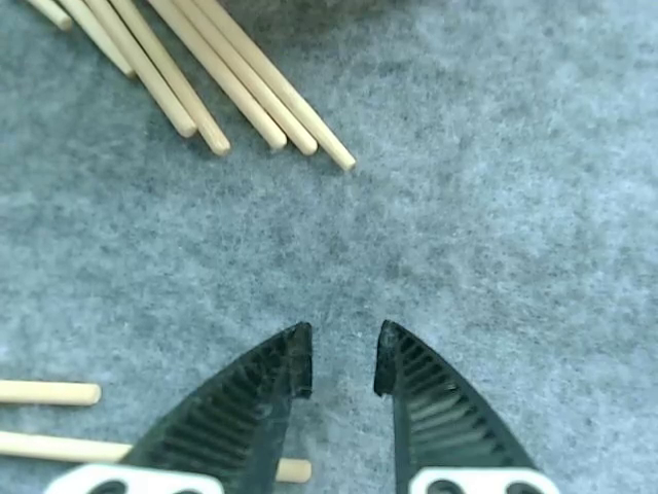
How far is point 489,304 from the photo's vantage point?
0.140m

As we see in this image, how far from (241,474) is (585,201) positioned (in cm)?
12.6

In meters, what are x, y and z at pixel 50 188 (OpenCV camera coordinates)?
(-0.087, -0.018, 0.139)

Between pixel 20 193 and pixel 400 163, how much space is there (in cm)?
11.5

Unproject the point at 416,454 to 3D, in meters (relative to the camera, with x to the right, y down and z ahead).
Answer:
(0.014, 0.037, 0.084)

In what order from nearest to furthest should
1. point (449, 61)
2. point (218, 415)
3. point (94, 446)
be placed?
point (218, 415)
point (94, 446)
point (449, 61)

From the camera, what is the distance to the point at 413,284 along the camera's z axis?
140 mm

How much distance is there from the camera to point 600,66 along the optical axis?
0.507 ft

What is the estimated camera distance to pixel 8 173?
0.139 meters

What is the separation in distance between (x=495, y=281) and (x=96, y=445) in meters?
0.123

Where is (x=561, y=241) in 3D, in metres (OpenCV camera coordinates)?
(0.068, -0.002, 0.143)

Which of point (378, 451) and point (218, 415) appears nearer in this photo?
point (218, 415)

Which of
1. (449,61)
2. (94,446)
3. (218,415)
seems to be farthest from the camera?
(449,61)

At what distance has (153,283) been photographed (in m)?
0.137

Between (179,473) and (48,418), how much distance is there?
80mm

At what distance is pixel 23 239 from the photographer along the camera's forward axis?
0.449ft

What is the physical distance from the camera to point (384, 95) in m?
0.150

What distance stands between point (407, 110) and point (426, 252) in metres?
0.046

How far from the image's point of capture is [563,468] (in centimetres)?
13.5

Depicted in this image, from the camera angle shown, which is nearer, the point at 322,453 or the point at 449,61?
the point at 322,453

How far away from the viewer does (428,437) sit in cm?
8.8

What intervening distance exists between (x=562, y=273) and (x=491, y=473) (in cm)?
8.3

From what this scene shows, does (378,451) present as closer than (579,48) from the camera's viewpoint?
Yes
